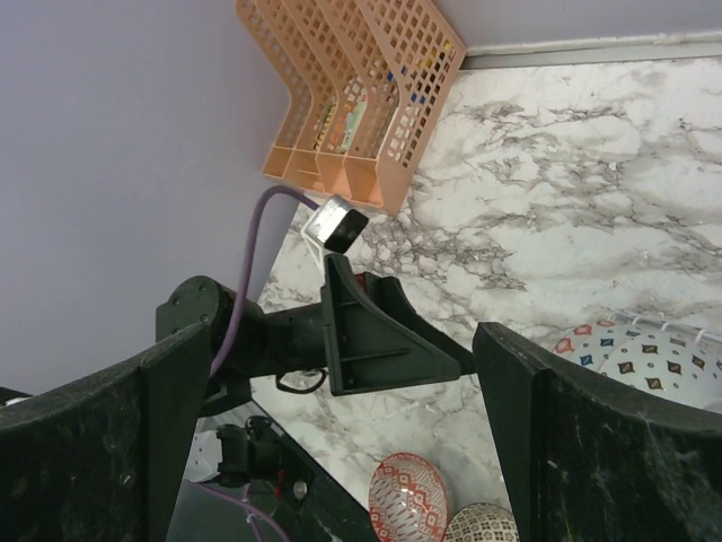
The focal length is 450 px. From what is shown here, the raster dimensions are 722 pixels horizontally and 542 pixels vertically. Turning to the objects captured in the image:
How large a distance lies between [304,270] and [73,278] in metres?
0.40

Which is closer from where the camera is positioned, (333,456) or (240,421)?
(333,456)

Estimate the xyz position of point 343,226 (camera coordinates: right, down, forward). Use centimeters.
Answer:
(-1.6, -3.9, 37.3)

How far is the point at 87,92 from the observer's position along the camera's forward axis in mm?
694

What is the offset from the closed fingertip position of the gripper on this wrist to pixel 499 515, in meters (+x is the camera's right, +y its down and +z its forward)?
(0.150, 0.236, 0.313)

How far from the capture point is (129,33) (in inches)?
27.89

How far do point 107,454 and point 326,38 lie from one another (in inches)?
31.91

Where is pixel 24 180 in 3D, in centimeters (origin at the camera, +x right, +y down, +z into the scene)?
(-51.9, -14.2, 67.2)

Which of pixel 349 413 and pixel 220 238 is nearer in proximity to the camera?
pixel 349 413

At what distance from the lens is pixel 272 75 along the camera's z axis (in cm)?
88.5

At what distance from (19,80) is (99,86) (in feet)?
0.34

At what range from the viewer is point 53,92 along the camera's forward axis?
26.20 inches

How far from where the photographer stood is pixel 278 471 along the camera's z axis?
757mm

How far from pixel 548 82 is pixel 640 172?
0.673 ft

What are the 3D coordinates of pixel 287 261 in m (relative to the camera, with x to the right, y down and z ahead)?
(-0.159, -0.024, 0.929)

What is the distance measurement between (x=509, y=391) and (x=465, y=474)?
504mm

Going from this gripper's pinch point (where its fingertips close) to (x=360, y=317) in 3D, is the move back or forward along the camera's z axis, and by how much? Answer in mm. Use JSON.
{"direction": "forward", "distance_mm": 169}

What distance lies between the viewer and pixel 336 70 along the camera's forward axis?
31.45 inches

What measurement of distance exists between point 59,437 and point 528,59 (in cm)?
76.7

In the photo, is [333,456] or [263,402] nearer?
[333,456]

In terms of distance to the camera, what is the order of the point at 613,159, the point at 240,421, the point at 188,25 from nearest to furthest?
the point at 613,159, the point at 188,25, the point at 240,421

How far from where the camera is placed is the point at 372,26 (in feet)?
2.04

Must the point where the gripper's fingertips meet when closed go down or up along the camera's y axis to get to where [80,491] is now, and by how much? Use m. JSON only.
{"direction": "down", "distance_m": 0.020}

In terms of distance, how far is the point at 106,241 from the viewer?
2.529 feet

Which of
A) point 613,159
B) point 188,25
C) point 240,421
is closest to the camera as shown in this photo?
point 613,159

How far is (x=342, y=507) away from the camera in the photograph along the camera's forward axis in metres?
0.66

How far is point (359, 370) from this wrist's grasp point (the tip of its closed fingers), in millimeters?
169
